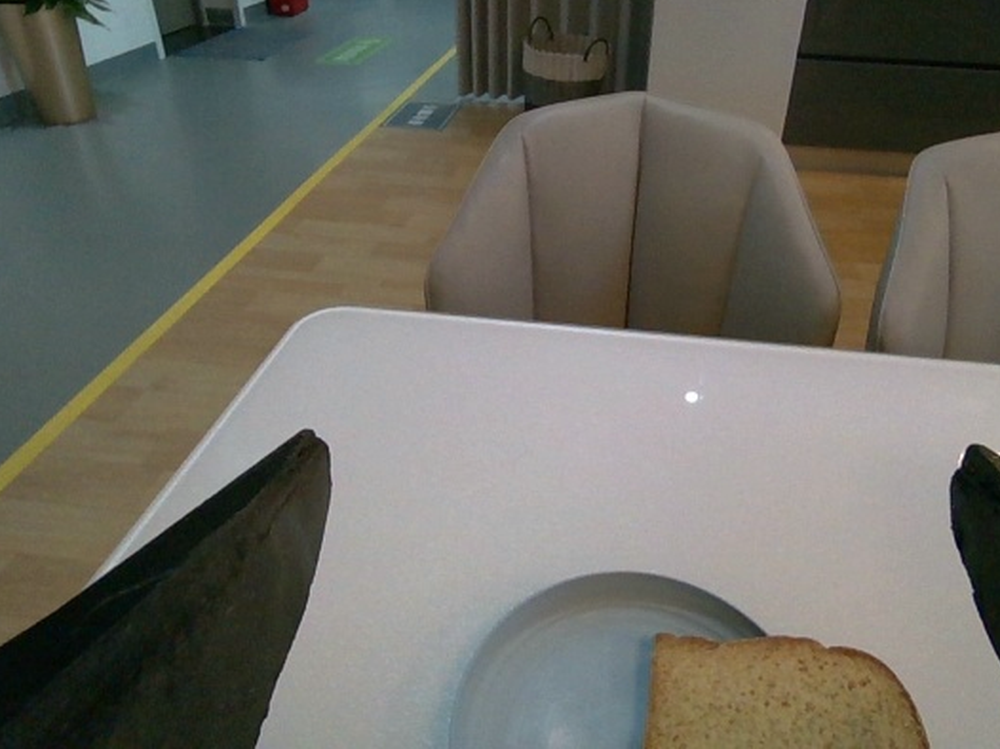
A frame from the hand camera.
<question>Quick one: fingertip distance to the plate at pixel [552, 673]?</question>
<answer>approx 39.5 centimetres</answer>
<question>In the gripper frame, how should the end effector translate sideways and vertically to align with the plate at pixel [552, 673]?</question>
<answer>1.7 centimetres to the left; 34.1 centimetres down</answer>
